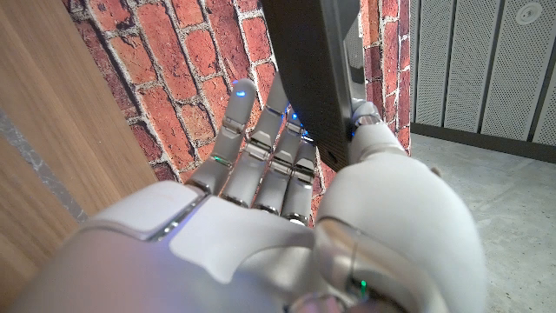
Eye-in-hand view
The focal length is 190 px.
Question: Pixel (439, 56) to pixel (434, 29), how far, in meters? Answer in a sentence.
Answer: From pixel (439, 56) to pixel (434, 29) it is 0.139 meters.

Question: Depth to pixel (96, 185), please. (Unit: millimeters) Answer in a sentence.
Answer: Relative to the camera, pixel (96, 185) sits at a depth of 284 millimeters.

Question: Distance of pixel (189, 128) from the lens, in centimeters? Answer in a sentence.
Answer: Pixel (189, 128) appears at a camera distance of 49.0 centimeters.

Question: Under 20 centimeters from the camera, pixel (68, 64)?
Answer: no

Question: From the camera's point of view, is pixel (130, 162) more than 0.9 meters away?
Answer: no

